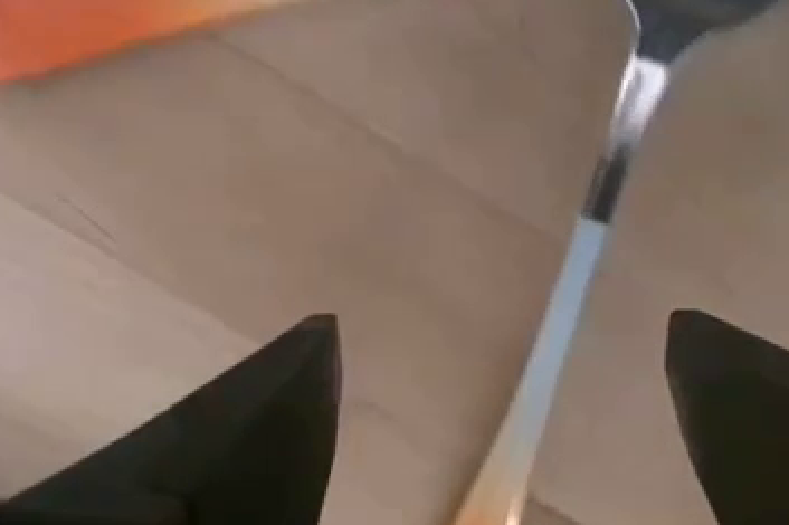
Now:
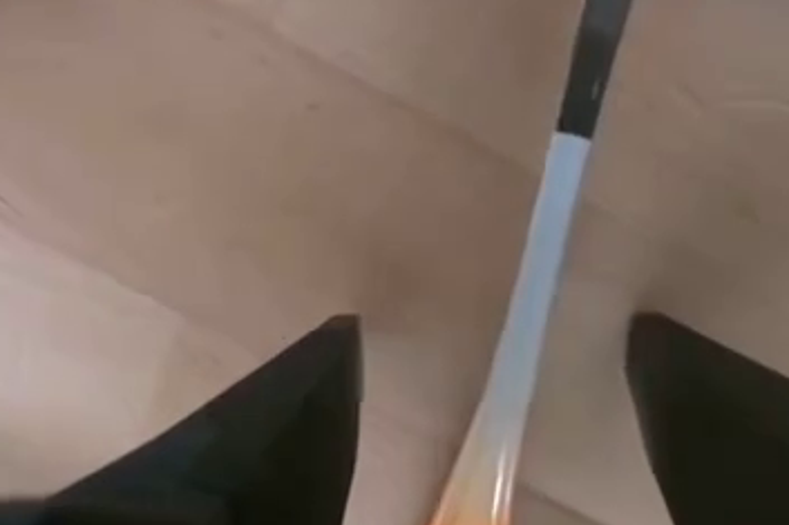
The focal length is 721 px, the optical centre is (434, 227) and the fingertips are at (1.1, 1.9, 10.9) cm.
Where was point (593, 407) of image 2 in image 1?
[595, 432]
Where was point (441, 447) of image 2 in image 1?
[463, 463]
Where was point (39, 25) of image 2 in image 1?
[170, 105]
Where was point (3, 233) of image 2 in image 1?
[104, 261]
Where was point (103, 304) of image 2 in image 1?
[167, 319]
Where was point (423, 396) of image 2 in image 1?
[451, 420]
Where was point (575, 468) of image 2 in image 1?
[575, 481]
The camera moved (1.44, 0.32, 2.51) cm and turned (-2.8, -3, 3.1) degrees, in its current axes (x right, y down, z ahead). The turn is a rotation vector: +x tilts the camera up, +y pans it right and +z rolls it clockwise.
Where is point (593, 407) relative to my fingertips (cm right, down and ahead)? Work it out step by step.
Same point in image 1: (595, 432)
Lens distortion: small
Without the rotation = (595, 432) rotated by (2.8, 3, -3.1) degrees = (643, 387)
Shift in x = 643 - 593 = 50 px
Pixels from centre = 643 - 434 = 209 px
Depth = (focal length * move right - pixels from centre * move ahead) / shift = (721 * 1.44 - 209 * 2.51) / 50 = (1038.24 - 524.59) / 50 = 513.65 / 50 = 10.3 cm
Right of the camera = (x - centre x) * depth / focal length = (593 - 434) * 10.3 / 721 = 2.3 cm
Down from the camera = (y - centre y) * depth / focal length = (407 - 227) * 10.3 / 721 = 2.6 cm
From the fingertips = (right, down, depth) - fingertips = (2.3, 2.6, 10.3) - (1.1, 1.9, 10.9) = (1.2, 0.7, -0.6) cm
Between the fingers? yes
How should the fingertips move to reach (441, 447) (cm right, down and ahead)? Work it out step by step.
Same point in image 1: (463, 463)
Lens distortion: small
Without the rotation = (463, 463) rotated by (2.8, 3, -3.1) degrees = (512, 423)
Shift in x = 512 - 441 = 71 px
Pixels from centre = 512 - 434 = 78 px
Depth = (focal length * move right - pixels from centre * move ahead) / shift = (721 * 1.44 - 78 * 2.51) / 71 = (1038.24 - 195.78) / 71 = 842.46 / 71 = 11.9 cm
Right of the camera = (x - centre x) * depth / focal length = (441 - 434) * 11.9 / 721 = 0.1 cm
Down from the camera = (y - centre y) * depth / focal length = (447 - 227) * 11.9 / 721 = 3.6 cm
From the fingertips = (right, down, depth) - fingertips = (0.1, 3.6, 11.9) - (1.1, 1.9, 10.9) = (-1.0, 1.7, 1.0) cm
Between the fingers? no
